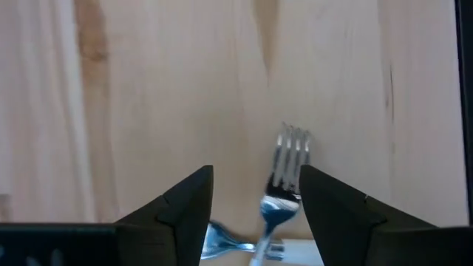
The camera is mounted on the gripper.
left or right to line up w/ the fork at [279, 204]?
Right.
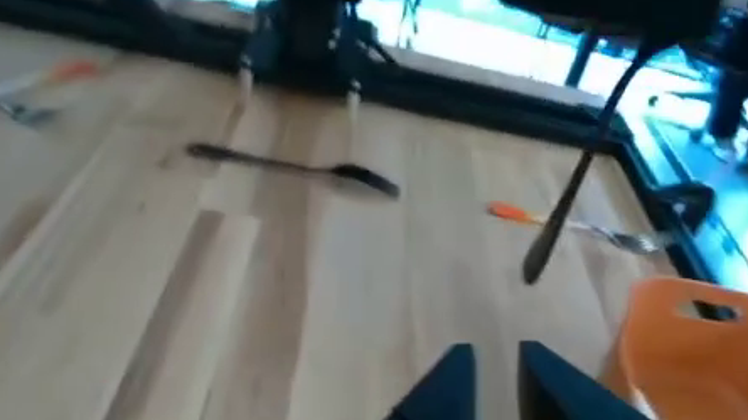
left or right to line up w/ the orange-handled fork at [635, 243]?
Right.
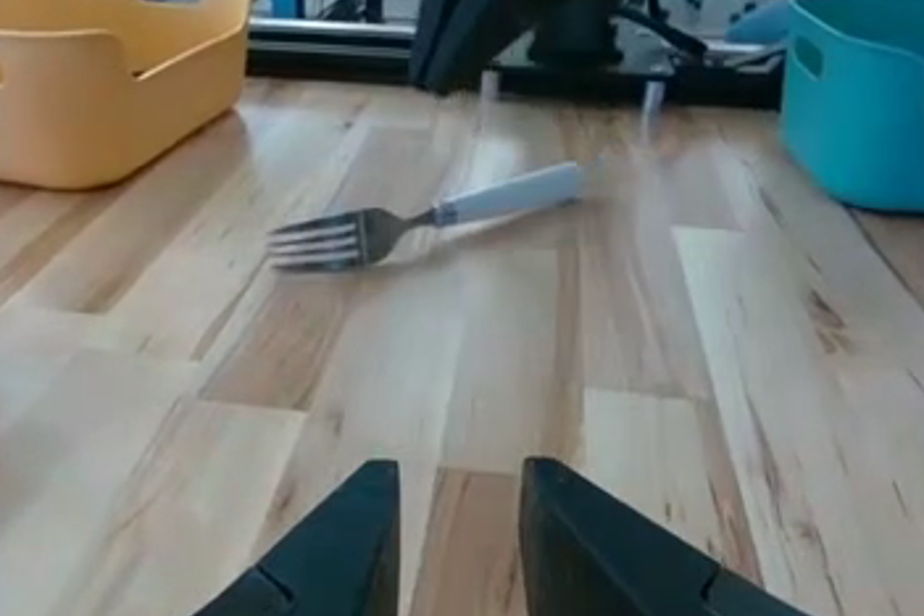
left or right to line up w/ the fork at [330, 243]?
Left.
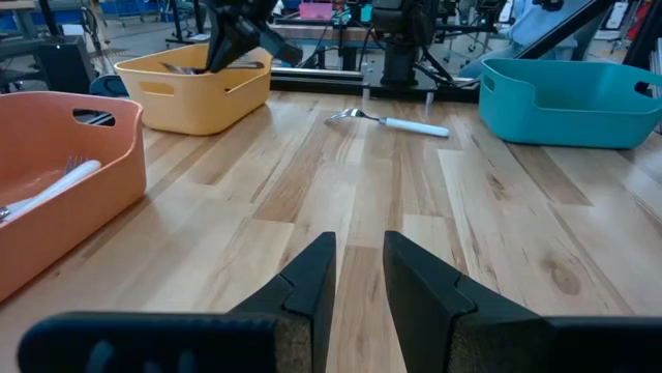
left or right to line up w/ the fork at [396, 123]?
Right.
